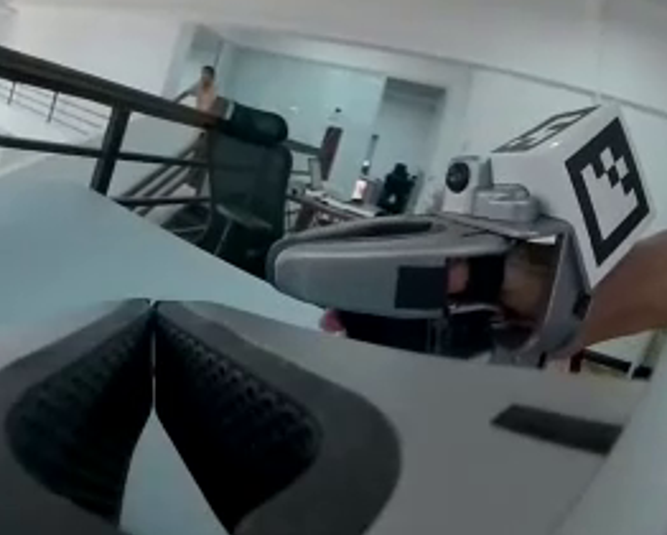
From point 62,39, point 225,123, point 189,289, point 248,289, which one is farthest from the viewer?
point 62,39

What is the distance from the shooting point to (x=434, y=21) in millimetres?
3668

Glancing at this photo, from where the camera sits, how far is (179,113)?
1.327m

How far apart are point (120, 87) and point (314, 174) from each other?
5.953 feet

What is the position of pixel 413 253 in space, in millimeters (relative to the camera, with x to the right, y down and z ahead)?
(36, -6, 192)

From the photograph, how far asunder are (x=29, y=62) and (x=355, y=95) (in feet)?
17.519

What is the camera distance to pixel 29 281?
1.255 feet

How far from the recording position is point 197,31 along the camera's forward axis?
439.0cm

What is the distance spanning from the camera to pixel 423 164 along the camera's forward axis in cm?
592.6

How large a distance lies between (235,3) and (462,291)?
4957 mm

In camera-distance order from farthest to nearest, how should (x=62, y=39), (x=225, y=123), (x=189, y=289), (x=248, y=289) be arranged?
(x=62, y=39)
(x=225, y=123)
(x=248, y=289)
(x=189, y=289)

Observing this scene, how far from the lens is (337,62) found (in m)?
5.274

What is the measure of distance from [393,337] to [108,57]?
5887 millimetres

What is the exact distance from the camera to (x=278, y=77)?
5462 mm

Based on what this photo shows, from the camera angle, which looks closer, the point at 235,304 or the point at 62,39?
the point at 235,304

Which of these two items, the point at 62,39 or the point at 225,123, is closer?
the point at 225,123

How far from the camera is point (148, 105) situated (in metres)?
1.136

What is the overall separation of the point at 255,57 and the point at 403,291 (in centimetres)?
623.7

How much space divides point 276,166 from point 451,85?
14.443 ft

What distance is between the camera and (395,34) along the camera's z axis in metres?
3.749

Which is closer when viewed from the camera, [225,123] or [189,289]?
[189,289]

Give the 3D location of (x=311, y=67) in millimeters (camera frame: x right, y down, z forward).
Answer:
(-147, -2902, 5420)

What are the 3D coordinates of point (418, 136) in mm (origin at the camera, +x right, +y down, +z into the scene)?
(1327, -1815, 5840)
